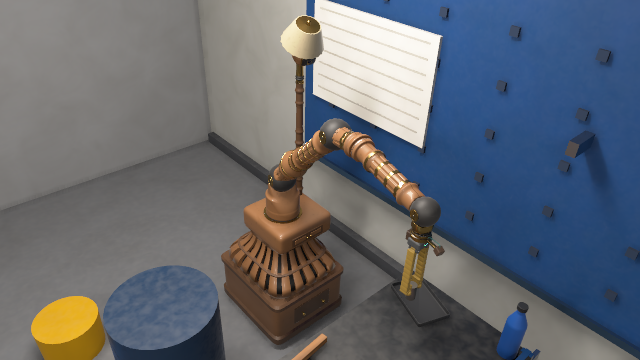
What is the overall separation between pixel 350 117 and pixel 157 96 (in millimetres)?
2021

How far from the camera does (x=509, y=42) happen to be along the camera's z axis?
208.2cm

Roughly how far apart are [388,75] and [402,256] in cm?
123.1

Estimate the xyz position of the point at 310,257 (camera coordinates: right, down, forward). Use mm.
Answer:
(-53, 431, 2746)

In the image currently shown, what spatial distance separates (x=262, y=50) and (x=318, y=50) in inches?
56.89

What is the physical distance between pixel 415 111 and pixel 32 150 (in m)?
2.925

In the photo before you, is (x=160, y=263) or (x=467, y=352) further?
(x=160, y=263)

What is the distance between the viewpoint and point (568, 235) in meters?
2.187

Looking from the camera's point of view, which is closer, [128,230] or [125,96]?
[128,230]

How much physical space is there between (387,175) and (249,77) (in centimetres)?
252.4

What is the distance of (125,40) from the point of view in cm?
384.8

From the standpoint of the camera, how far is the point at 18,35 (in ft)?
11.003

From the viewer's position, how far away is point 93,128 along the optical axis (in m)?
3.985

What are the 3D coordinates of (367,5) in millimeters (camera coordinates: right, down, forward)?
(251, -922, 2607)

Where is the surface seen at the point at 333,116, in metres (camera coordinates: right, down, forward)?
(0.086, -0.405, 3.147)

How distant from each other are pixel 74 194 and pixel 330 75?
2.389m

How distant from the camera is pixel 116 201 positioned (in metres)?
3.918

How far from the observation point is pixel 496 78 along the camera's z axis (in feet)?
7.172

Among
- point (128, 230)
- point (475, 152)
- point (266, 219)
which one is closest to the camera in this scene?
point (475, 152)

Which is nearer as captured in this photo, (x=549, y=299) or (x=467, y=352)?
(x=467, y=352)

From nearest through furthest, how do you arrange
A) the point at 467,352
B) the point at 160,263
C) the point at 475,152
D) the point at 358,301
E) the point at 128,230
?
the point at 467,352 → the point at 475,152 → the point at 358,301 → the point at 160,263 → the point at 128,230

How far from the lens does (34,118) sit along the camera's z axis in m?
3.653

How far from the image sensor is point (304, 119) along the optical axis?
11.603 ft
